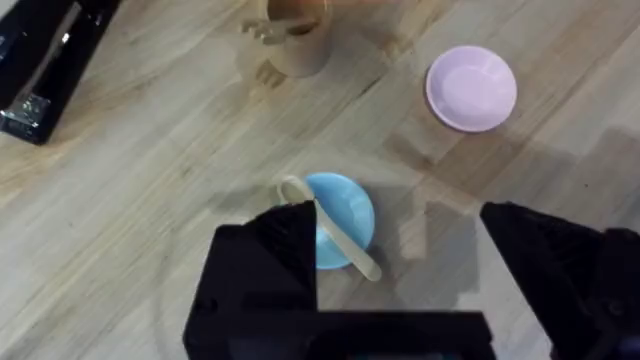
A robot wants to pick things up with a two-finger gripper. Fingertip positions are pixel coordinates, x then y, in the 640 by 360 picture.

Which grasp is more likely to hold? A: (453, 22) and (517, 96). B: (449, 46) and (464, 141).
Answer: B

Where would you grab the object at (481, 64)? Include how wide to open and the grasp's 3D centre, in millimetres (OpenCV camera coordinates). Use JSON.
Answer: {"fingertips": [[431, 57], [502, 128]], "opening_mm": 90, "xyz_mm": [134, -81, 327]}

